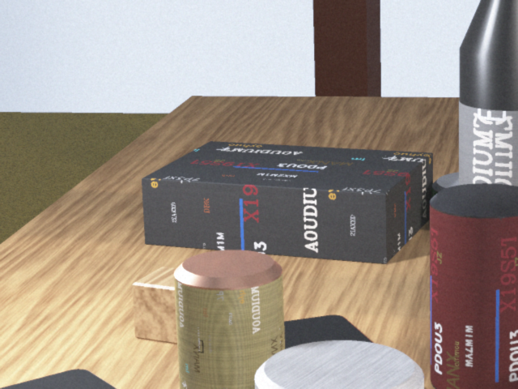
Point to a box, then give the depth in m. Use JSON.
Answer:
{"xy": [290, 200], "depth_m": 1.149}

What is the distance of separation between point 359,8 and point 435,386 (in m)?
2.662

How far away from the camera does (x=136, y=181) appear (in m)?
1.424

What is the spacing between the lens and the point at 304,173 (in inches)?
46.84

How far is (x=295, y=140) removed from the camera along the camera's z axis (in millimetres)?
1579

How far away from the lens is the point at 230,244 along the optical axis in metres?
1.179

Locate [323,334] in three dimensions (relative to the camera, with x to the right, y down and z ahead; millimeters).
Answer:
(43, 93, 962)

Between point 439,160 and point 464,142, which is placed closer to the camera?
point 464,142

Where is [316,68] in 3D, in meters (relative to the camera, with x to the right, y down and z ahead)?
(0.142, -0.309, 3.532)

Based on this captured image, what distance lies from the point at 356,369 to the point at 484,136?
1.232ft

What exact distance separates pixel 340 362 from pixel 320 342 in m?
0.027

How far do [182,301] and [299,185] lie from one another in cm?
47.2

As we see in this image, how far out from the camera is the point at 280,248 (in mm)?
1163

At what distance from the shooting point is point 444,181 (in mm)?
1239

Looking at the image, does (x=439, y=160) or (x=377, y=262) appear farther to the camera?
(x=439, y=160)

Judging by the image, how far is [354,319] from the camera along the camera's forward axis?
101.2 centimetres

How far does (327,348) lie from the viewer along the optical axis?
651 millimetres

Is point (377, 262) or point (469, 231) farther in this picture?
point (377, 262)
